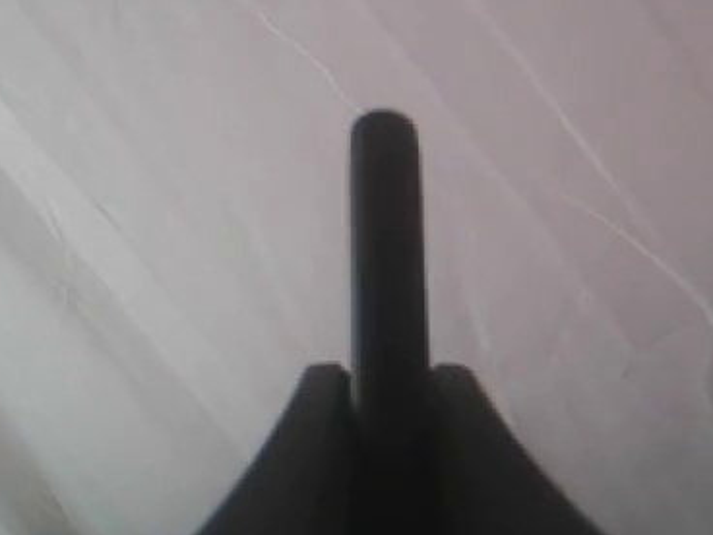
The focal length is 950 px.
How far away from the viewer does the spot at pixel (537, 431) sit? No need to be exact.
Answer: 49 cm.
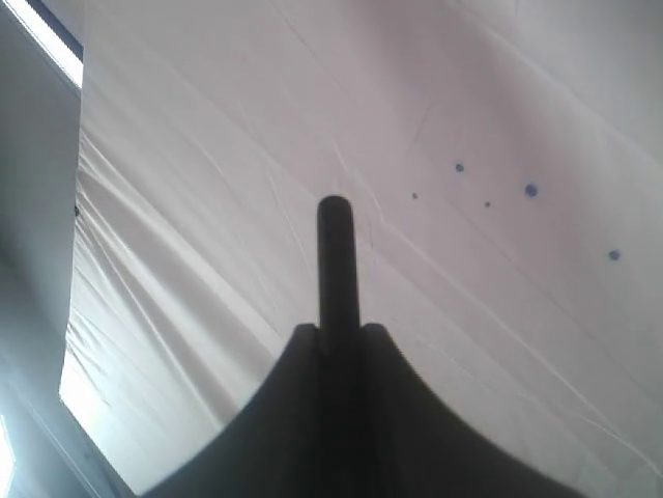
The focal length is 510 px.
How far away from the viewer does the spot at pixel (79, 167) sit? No need to be exact.
Answer: 100 cm.
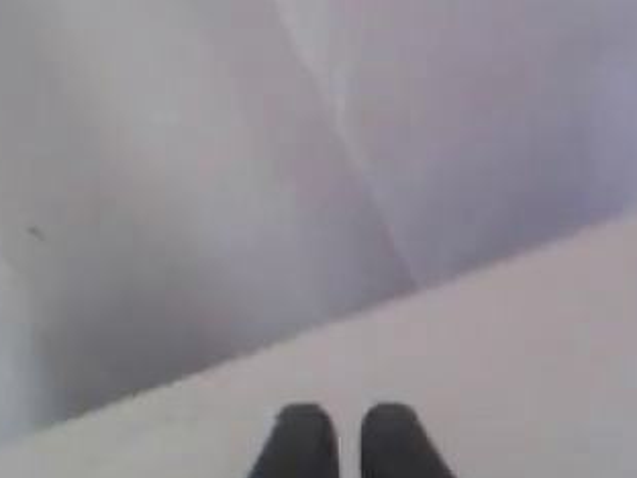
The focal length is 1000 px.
How far away from the viewer does the spot at pixel (282, 154) sit? No need to be exact.
Answer: 66 cm.
